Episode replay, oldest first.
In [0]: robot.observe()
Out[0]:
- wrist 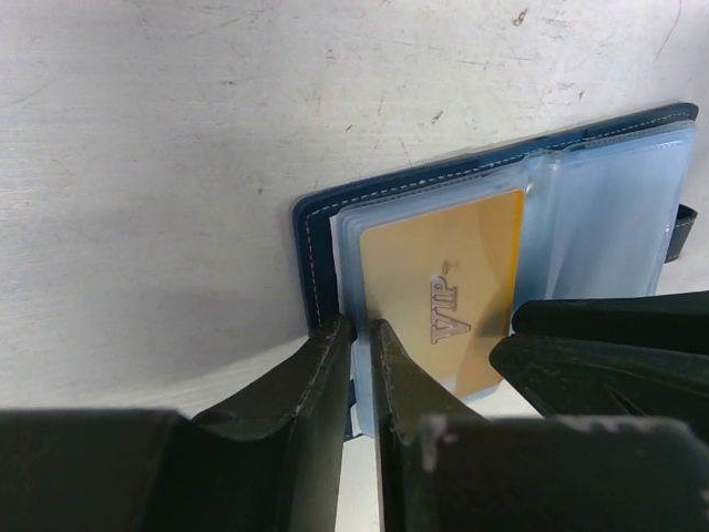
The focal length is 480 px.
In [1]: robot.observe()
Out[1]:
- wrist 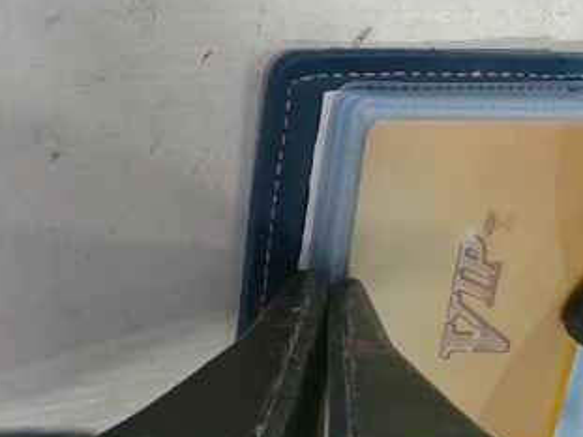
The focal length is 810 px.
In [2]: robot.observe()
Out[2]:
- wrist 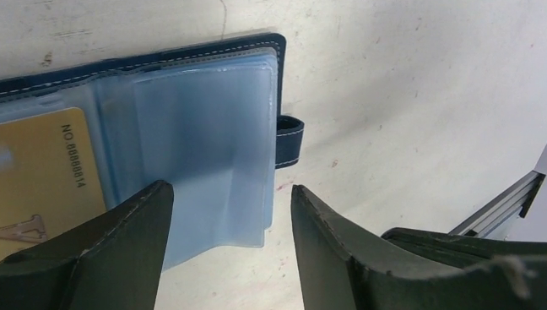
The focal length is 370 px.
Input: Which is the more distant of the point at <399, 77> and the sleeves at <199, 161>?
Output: point at <399, 77>
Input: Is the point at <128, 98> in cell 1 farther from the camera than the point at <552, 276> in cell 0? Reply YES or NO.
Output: NO
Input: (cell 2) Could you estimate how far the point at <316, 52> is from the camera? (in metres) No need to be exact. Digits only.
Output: 0.18
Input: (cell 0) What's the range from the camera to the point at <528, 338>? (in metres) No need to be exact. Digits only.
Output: 0.15
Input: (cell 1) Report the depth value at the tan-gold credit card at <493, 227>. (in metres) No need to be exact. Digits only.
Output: 0.16
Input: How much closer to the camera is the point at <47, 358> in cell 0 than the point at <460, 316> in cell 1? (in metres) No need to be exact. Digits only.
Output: 0.04
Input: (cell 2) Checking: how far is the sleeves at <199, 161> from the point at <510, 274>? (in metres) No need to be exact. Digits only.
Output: 0.13
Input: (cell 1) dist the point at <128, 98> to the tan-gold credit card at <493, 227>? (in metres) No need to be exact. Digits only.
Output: 0.07
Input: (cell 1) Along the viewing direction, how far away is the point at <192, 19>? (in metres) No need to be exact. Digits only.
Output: 0.12
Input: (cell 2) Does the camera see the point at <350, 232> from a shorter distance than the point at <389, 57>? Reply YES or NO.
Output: YES
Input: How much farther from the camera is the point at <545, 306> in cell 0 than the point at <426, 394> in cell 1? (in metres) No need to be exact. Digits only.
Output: 0.08
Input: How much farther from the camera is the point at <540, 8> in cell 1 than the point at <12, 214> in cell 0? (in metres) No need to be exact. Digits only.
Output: 0.04
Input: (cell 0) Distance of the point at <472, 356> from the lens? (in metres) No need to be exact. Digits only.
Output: 0.17
